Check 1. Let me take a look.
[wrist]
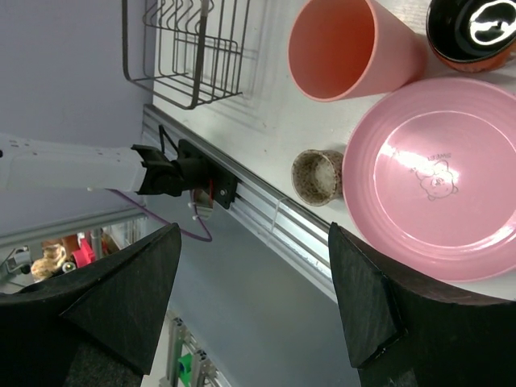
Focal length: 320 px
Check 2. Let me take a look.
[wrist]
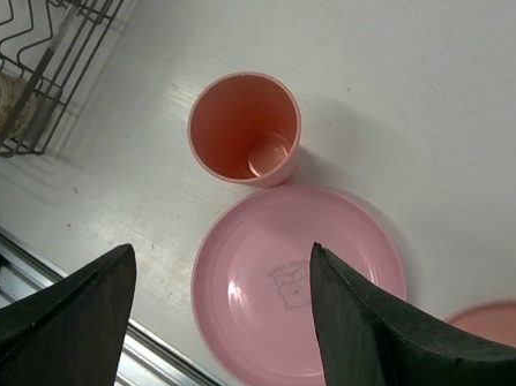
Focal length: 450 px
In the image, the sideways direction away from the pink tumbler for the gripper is left.
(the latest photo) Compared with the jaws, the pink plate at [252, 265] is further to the right in the image.
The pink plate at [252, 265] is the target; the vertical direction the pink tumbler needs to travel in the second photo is down.
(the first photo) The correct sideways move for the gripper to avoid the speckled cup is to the left.
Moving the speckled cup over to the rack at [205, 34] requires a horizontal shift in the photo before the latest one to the left.
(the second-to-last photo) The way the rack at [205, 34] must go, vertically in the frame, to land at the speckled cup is down.
